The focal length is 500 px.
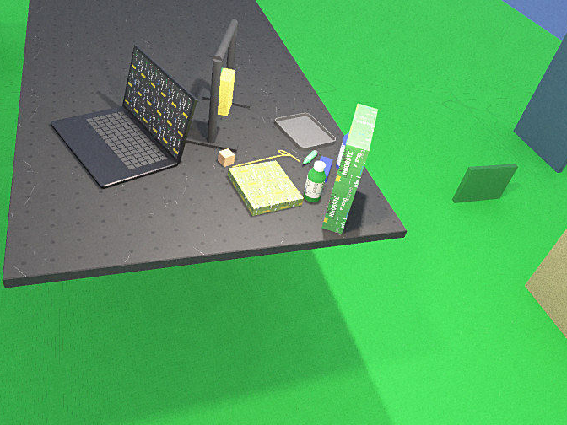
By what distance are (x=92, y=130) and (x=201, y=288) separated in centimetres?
94.1

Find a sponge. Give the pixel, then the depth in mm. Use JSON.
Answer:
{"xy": [225, 91], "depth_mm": 1408}

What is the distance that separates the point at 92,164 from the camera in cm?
134.5

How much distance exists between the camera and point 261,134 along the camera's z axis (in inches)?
63.05

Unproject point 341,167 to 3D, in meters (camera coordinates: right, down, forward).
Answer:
(0.138, -0.107, 1.183)

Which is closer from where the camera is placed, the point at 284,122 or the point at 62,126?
the point at 62,126

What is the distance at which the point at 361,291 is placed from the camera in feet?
7.586

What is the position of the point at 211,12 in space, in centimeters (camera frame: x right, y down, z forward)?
(-32.1, -89.7, 225.8)

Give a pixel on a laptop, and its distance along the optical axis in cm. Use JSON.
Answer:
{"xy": [133, 127], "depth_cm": 149.3}

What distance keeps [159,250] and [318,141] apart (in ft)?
2.230

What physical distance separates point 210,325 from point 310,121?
3.055 ft

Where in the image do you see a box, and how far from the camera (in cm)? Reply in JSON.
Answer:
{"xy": [264, 187], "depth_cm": 136.3}

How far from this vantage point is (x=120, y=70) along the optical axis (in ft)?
5.734

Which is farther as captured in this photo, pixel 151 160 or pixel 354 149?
pixel 151 160

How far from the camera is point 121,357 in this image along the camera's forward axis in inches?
74.50

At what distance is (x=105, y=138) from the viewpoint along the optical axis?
143.2cm

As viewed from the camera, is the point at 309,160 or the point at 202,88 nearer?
the point at 309,160

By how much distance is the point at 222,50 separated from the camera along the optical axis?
1.357 meters

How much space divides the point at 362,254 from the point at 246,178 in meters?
1.258

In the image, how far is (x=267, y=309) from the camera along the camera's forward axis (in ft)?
7.065
